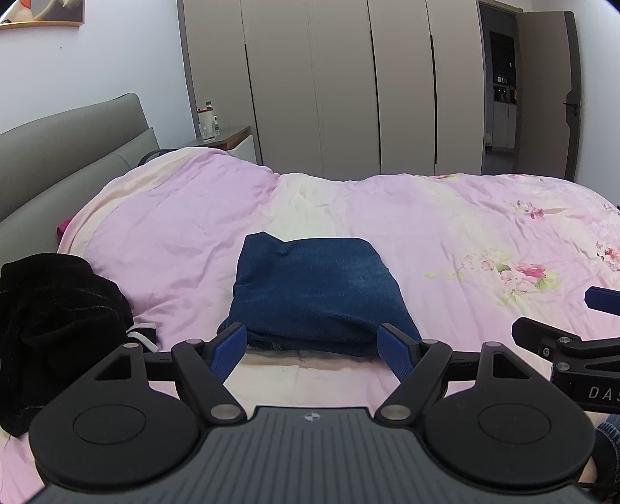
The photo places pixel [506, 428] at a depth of 5 centimeters.
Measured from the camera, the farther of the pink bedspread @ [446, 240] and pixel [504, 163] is pixel [504, 163].
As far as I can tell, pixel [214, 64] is 157 centimeters from the camera.
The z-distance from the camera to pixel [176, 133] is 154 centimeters.
